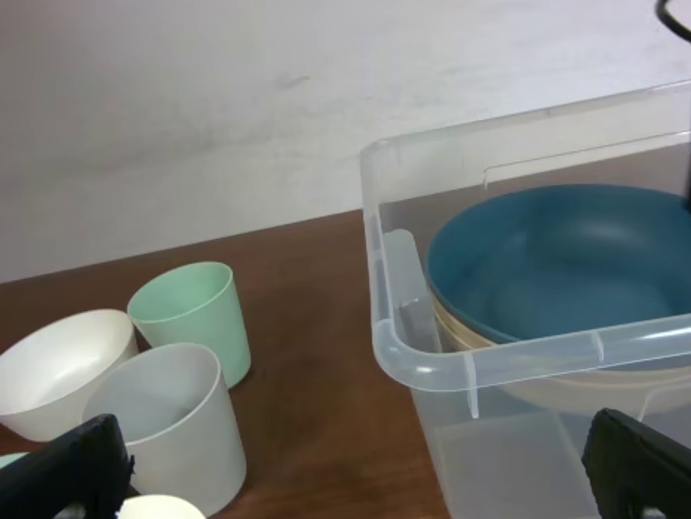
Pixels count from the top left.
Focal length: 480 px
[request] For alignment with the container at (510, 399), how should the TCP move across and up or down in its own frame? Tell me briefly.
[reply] It's 5.5 centimetres right and 4.9 centimetres down.
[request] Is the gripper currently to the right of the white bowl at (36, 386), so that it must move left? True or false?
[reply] true
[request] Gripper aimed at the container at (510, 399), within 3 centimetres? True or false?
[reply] false
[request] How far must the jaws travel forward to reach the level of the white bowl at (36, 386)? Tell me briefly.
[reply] 24.2 centimetres ahead.
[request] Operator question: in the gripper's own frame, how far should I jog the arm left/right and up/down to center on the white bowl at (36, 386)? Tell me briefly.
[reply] Move the gripper 27.2 centimetres left and 19.2 centimetres down.
